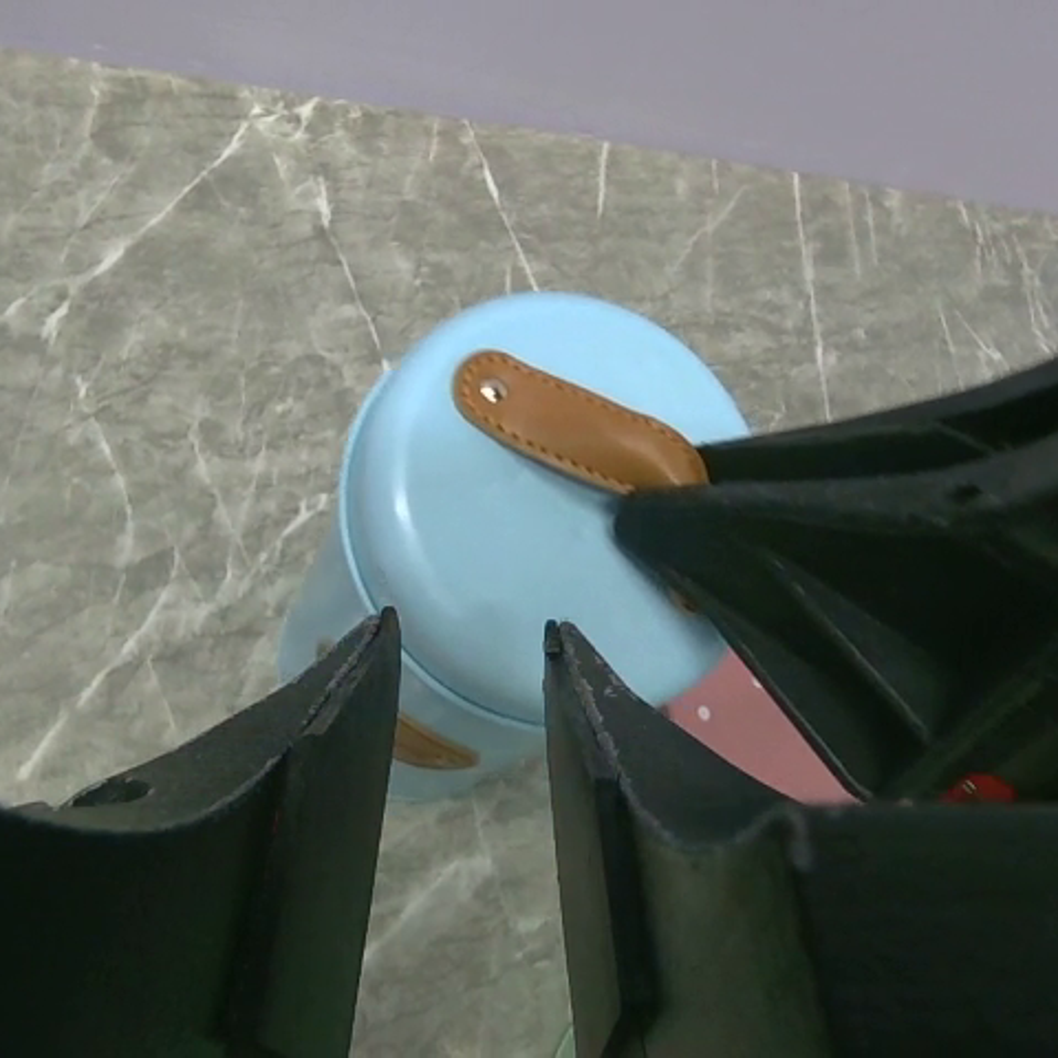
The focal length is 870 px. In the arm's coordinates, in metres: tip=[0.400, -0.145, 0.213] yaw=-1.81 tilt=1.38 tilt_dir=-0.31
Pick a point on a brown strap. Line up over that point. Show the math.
Brown strap: at (618, 450)
Going straight down, the gripper lands at: (292, 819)
Gap right in the image: about 0.034 m
Gap up in the image: about 0.050 m
Image right, in the arm's axes = (cos(yaw), sin(yaw)) = (cos(-1.81), sin(-1.81)) = (-0.237, -0.972)
Image up, in the arm's axes = (-sin(yaw), cos(yaw)) = (0.972, -0.237)
Move = gap right * image right + gap up * image up = 0.034 * (-0.237, -0.972) + 0.050 * (0.972, -0.237) = (0.041, -0.045) m
Target = tip + move = (0.400, -0.145) + (0.041, -0.045) = (0.441, -0.190) m
Length of the move = sqrt(0.041^2 + (-0.045)^2) = 0.061 m
Lined up before moving (within 0.02 m)? 0.061 >= 0.02, so no
